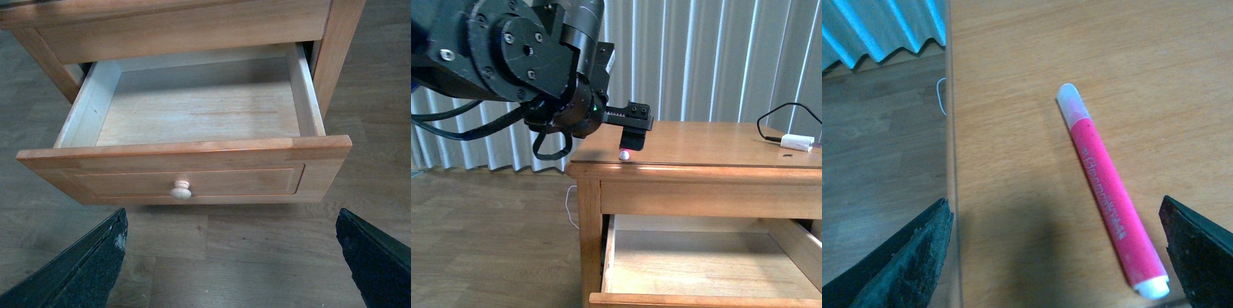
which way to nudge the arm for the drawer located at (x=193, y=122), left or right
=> left
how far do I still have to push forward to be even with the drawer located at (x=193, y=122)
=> around 32.6 cm
